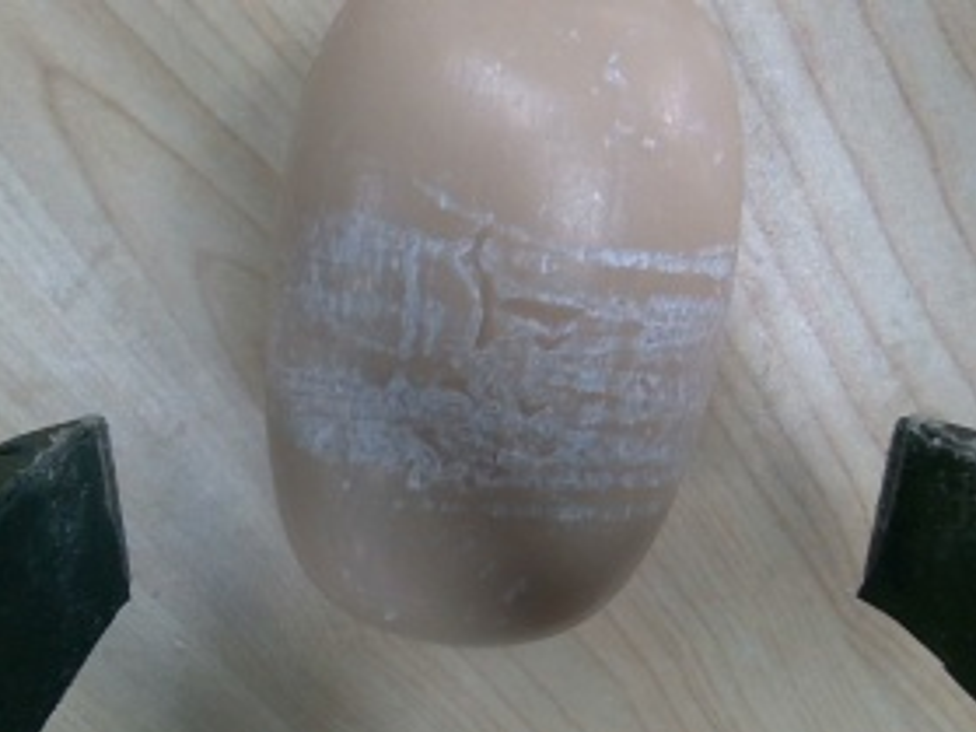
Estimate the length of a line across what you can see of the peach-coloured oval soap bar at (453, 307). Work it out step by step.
Real size: about 5.3 cm
Opposite edges: (283, 290), (718, 336)
Size in the image = sqrt((718 - 283)^2 + (336 - 290)^2) = 437 px
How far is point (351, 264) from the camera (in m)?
0.086
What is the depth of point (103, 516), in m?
0.087
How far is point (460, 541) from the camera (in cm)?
9.7
